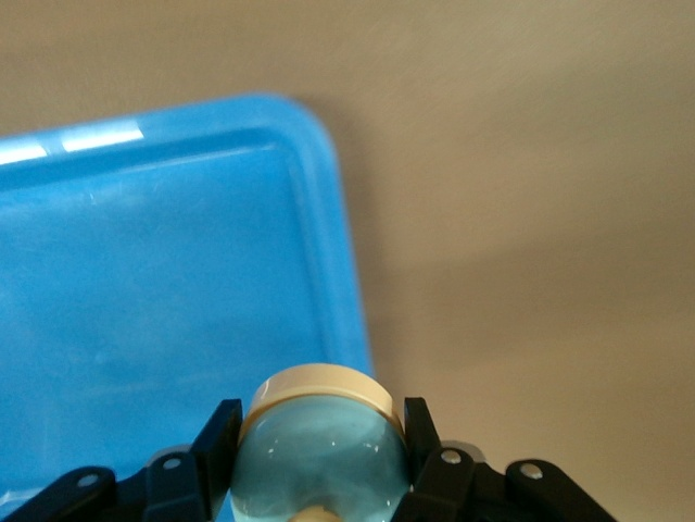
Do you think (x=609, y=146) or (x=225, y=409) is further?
(x=609, y=146)

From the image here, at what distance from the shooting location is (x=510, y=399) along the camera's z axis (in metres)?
0.285

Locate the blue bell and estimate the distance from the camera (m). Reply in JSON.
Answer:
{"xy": [319, 448], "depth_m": 0.123}

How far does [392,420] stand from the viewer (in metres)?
0.138

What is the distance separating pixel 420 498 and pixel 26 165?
0.228 meters

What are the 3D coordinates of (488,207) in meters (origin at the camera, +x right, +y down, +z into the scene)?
(0.080, -0.032, 0.243)

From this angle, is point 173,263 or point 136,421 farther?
point 136,421

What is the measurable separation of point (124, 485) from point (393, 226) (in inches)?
7.05

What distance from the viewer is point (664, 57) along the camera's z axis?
220mm

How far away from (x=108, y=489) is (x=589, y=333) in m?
0.272

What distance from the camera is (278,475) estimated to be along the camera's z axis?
12.2 cm

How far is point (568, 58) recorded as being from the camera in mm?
219

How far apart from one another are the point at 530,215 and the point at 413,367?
11.9cm

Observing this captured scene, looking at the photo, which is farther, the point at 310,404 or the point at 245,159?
the point at 245,159

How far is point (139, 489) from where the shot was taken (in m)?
0.108

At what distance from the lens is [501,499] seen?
10.2cm

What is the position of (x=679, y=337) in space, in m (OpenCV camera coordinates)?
(0.215, 0.049, 0.272)

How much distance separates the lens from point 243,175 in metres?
0.232
